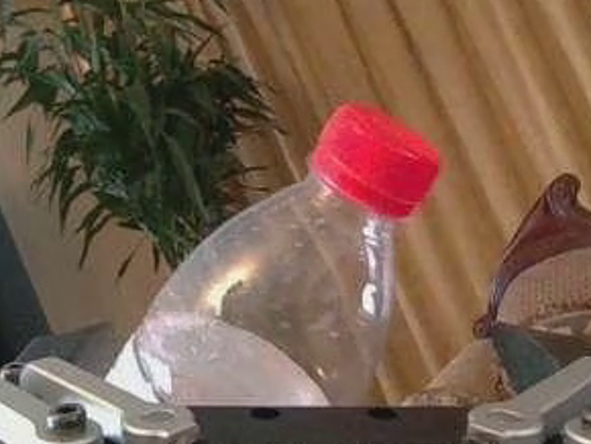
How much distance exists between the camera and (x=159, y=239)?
7.449 feet

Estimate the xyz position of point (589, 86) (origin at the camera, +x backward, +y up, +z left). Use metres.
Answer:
(-2.213, 0.378, -0.815)

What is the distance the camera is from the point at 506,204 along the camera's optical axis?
97.09 inches

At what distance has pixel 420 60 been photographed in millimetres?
2486

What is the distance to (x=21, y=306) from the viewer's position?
8.217 ft

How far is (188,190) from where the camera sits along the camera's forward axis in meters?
2.114

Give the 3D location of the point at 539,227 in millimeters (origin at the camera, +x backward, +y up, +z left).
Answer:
(-1846, -9, -554)

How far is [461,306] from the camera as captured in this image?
267.5cm

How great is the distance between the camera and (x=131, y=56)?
2284 millimetres

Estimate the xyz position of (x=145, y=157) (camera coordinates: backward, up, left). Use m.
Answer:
(-2.211, 0.181, 0.418)

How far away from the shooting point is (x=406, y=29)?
2483 millimetres

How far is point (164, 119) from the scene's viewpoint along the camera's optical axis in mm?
2171
